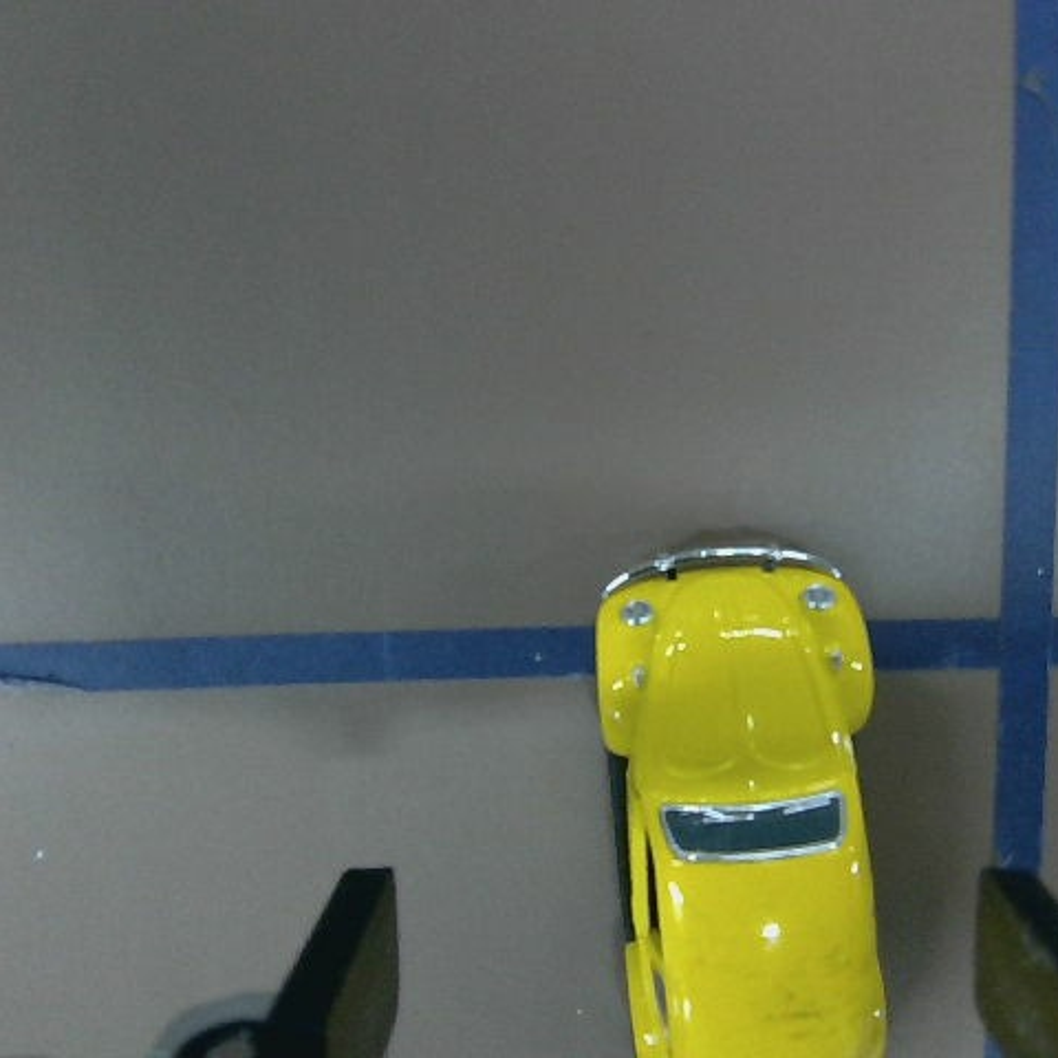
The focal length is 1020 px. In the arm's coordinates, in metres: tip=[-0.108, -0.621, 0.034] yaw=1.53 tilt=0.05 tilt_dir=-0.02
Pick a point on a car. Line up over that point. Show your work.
Car: pixel (752, 860)
Going straight down, the gripper lands at: (679, 898)
Offset right in the picture ≈ 0.011 m
Offset up in the picture ≈ 0.007 m
Picture right, in the arm's axes = (cos(yaw), sin(yaw)) = (cos(1.53), sin(1.53)) = (0.041, 0.999)
Picture up, in the arm's axes = (-sin(yaw), cos(yaw)) = (-0.999, 0.041)
Move = offset right × picture right + offset up × picture up = 0.011 × (0.041, 0.999) + 0.007 × (-0.999, 0.041) = (-0.007, 0.011) m
New position = tip + move = (-0.108, -0.621) + (-0.007, 0.011) = (-0.115, -0.610) m
Length of the move = √((-0.007)² + 0.011²) = 0.013 m
Lined up before the move (within 0.02 m)? 0.013 < 0.02, so yes
